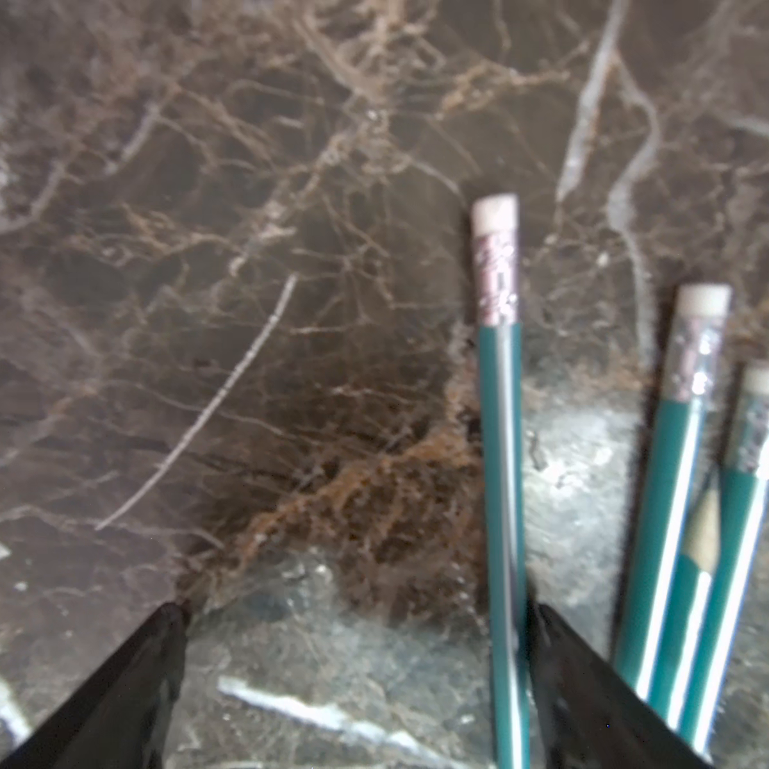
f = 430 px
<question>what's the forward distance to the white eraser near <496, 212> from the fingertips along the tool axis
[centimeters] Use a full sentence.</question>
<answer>Projected onto the approach axis, the distance from the fingertips to the white eraser near <496, 212> comes to 1.6 centimeters.</answer>
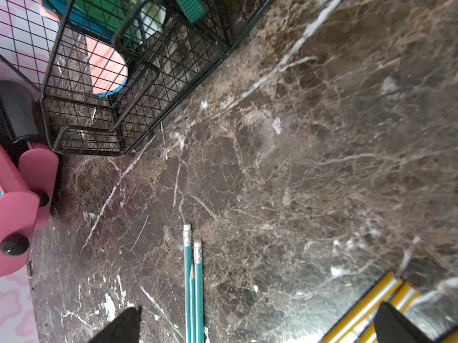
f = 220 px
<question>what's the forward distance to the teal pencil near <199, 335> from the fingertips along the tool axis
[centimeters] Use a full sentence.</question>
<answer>Projected onto the approach axis, the distance from the fingertips to the teal pencil near <199, 335> comes to 7.1 centimeters.</answer>
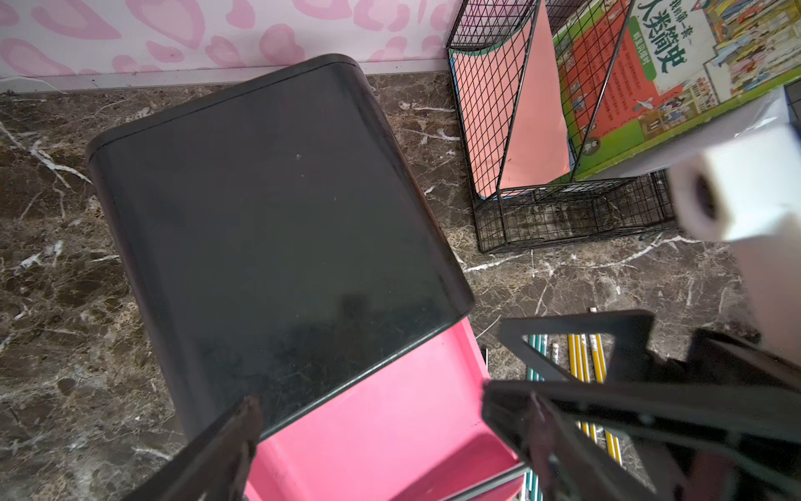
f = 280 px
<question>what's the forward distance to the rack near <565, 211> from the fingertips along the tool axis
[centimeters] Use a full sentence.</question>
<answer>Projected onto the approach axis, the distance from the fingertips to the rack near <565, 211> comes to 32.9 centimeters.</answer>
